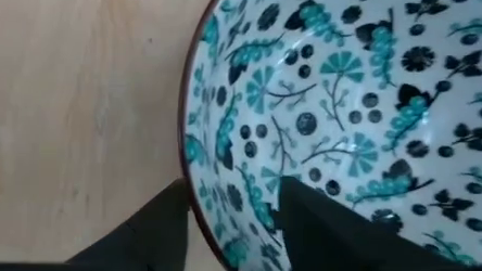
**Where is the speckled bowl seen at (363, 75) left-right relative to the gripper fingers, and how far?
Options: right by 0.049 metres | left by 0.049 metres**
right by 0.049 metres

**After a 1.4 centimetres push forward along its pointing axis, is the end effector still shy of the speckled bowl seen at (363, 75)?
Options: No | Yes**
Yes

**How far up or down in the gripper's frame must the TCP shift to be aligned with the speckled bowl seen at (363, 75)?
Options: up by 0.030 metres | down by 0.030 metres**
up by 0.030 metres

